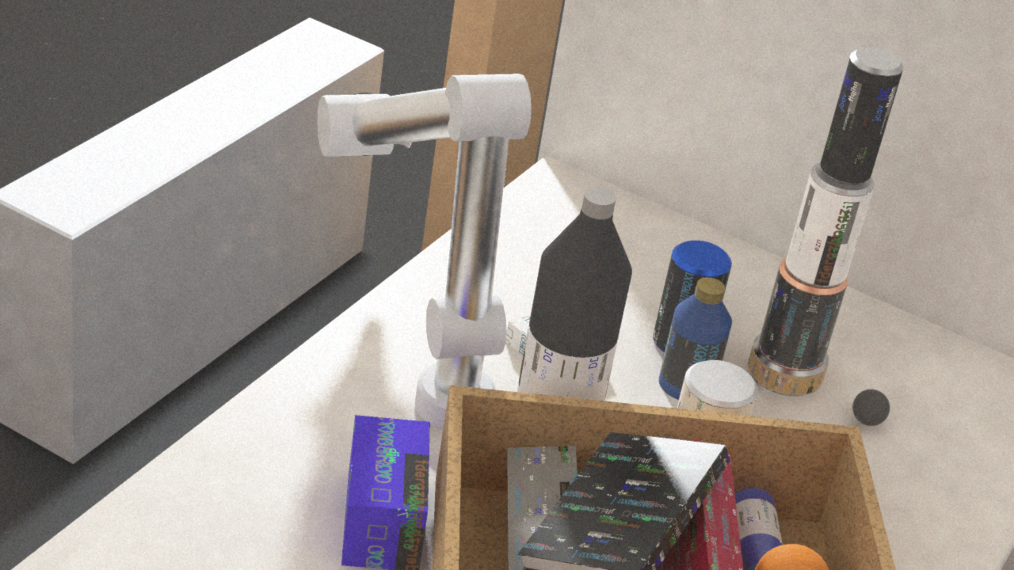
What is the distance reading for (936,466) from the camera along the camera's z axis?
1896mm

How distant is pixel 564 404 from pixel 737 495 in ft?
0.652

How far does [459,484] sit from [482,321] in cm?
23.3

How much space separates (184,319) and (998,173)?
1.391 meters

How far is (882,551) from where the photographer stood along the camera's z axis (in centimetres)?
159.6

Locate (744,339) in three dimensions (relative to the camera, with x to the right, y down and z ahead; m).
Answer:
(0.270, 0.062, 2.035)

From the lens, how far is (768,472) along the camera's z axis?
175.4 cm

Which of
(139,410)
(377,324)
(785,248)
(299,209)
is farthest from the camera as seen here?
(299,209)

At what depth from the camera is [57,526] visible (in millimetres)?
2644

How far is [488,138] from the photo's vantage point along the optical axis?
168.0 cm

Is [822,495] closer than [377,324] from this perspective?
Yes

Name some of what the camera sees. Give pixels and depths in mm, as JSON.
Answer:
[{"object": "can", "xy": [799, 321], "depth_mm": 1899}, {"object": "box", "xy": [386, 493], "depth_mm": 1632}]

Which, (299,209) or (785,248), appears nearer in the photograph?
(785,248)

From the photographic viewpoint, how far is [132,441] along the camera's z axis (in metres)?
2.817

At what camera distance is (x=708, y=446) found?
1.630 meters

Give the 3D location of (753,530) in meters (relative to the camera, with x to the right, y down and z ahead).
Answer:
(0.235, 0.233, 1.702)

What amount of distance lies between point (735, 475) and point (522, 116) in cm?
41.2

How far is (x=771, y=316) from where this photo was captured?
6.319ft
